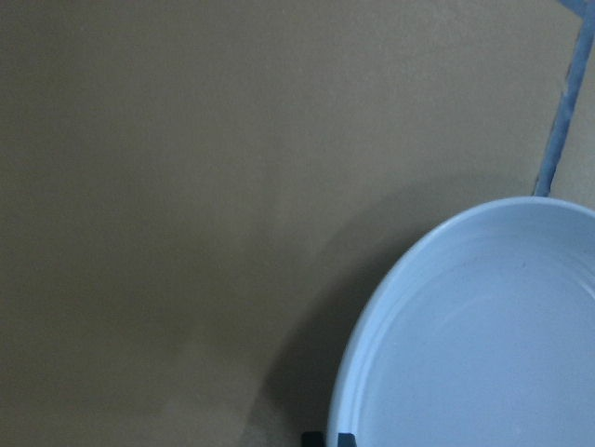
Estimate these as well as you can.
Estimate the camera's range to the spot at x=32, y=354. Use cm. A rough figure will do. Tell me briefly.
It's about 15 centimeters away.
Check whether the distance from the camera to the spot at x=461, y=365 exceeds 40 centimeters.
No
i need the depth for the spot at x=194, y=190
Use cm. A rough figure will do. Tell me briefly.
Estimated at 17 centimeters.
What's the camera depth reading for the spot at x=112, y=40? Use cm. A rough figure will do. Tell me briefly.
The spot at x=112, y=40 sits about 16 centimeters away.
From where this photo was taken, how far away is the spot at x=420, y=215? Use cm. A rough figure will do. Tell me briefly.
Close to 20 centimeters.
Report the depth value at the spot at x=104, y=325. Use cm. A rough figure will do. Tell me briefly.
Roughly 16 centimeters from the viewpoint.
From where this photo was taken, how far away is the spot at x=450, y=233? Use cm. A rough figure will do. Tell me briefly.
About 18 centimeters from the camera.
